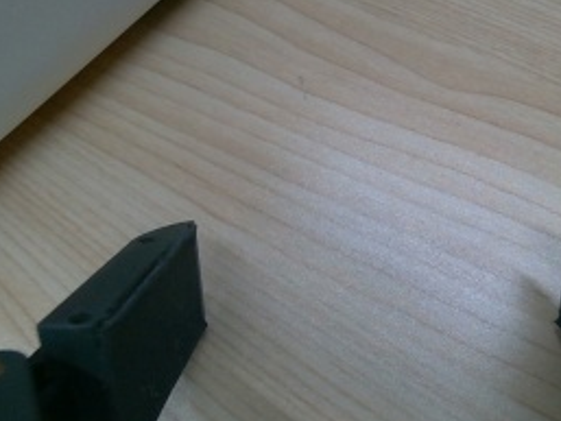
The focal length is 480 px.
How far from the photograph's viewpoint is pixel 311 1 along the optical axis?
161 millimetres

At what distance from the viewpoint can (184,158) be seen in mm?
133

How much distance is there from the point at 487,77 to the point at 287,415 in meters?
0.11

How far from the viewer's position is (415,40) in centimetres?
14.7

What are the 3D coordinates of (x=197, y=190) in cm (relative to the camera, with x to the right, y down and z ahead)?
(-2.1, -0.5, 12.8)

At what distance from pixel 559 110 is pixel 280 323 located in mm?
100

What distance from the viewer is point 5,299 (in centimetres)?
11.8

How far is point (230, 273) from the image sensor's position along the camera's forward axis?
11.5 centimetres

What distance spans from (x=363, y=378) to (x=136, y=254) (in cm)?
5.3

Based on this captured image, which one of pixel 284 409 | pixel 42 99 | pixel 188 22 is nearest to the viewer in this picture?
pixel 284 409

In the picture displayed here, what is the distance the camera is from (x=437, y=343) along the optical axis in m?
0.10

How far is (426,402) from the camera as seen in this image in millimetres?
95

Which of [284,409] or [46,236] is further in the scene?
[46,236]

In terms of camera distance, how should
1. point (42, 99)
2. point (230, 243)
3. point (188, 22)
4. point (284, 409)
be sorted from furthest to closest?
1. point (188, 22)
2. point (42, 99)
3. point (230, 243)
4. point (284, 409)

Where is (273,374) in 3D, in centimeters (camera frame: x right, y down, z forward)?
(-0.1, 3.5, 10.2)

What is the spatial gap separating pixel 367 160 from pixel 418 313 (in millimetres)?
44

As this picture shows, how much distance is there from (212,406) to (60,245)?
0.184 feet

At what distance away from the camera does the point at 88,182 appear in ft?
0.43

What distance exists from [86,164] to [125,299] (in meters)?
0.08

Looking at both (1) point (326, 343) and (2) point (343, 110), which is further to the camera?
(2) point (343, 110)

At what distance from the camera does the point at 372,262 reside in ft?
0.37

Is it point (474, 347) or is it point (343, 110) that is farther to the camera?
point (343, 110)

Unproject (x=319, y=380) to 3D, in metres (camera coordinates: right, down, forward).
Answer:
(0.009, 0.036, 0.100)
